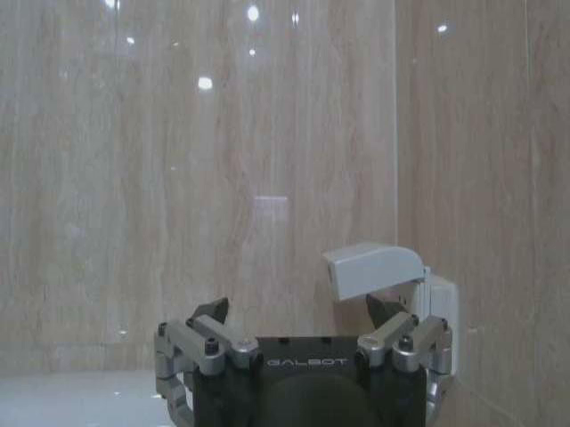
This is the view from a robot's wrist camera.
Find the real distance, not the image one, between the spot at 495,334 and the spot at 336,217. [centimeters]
23.7 centimeters
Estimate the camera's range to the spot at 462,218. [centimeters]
34.3 centimeters
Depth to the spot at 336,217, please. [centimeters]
46.5 centimeters
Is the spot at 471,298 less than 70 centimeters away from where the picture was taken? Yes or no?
Yes
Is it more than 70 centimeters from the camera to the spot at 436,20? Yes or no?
No
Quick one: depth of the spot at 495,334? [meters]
0.295 meters
